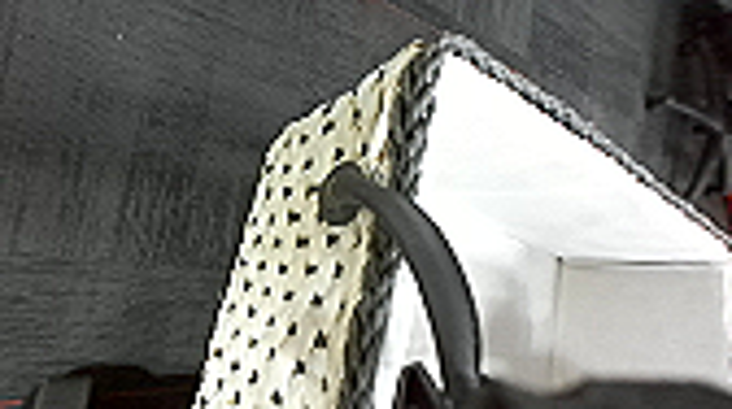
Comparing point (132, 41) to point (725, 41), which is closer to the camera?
point (132, 41)

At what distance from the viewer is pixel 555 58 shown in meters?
1.150

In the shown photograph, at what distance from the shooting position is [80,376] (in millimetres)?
543

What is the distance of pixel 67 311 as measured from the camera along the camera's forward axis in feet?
1.755

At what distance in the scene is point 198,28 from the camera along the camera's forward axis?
2.027 feet

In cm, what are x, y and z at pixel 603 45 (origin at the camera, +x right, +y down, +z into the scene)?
(80.4, -56.4, 128.6)

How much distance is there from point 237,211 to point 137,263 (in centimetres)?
16.7

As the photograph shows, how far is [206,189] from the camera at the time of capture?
0.630m

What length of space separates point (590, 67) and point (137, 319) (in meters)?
1.415

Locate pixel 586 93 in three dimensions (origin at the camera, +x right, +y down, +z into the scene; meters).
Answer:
(0.720, -0.391, 1.244)

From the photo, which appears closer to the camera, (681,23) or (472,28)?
(472,28)

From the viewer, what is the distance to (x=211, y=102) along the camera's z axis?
2.073 feet

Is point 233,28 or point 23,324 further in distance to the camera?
point 233,28

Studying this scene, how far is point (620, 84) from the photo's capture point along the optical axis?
1359 millimetres

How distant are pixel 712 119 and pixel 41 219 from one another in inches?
82.70

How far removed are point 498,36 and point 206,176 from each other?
823 mm

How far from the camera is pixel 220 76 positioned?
638mm

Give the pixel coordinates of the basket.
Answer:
(315, 284)
